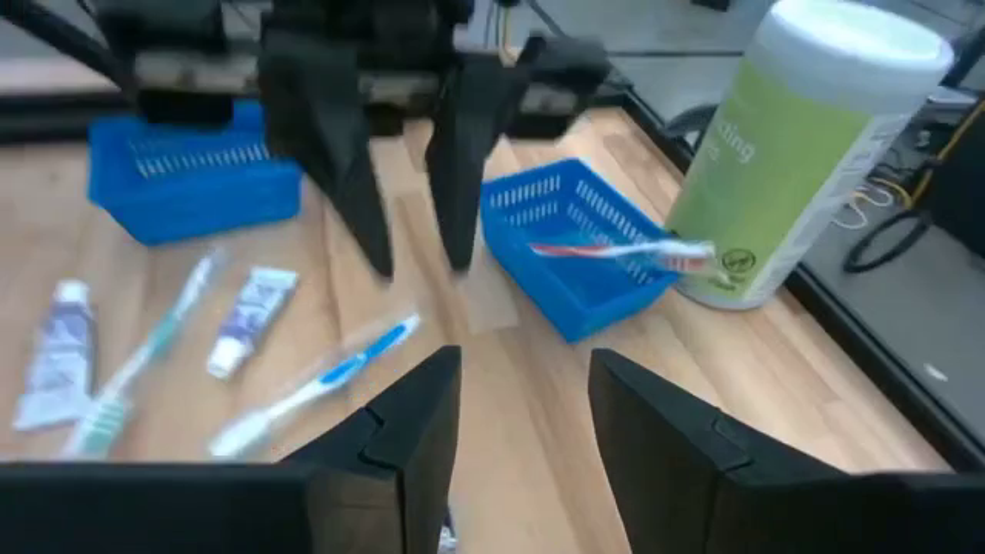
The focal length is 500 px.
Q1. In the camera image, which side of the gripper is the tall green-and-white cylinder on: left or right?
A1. right

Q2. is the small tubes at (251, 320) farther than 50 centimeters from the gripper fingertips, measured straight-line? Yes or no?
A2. No.

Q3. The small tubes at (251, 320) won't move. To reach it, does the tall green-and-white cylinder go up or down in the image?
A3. down

